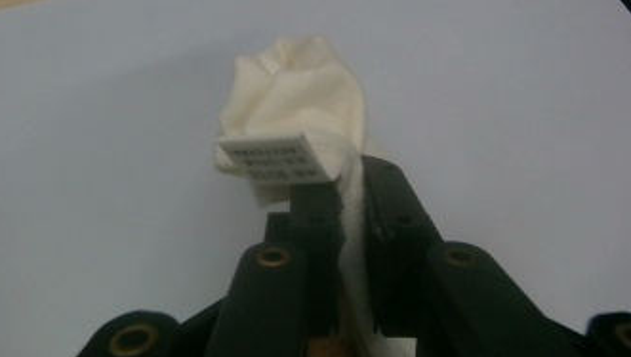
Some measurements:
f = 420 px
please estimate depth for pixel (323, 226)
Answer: 79 millimeters.
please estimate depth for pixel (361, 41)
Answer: 275 millimeters.
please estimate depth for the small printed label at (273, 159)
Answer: 90 millimeters.
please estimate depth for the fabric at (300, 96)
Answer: 117 millimeters.
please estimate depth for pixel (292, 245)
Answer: 74 millimeters.
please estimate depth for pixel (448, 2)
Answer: 307 millimeters.
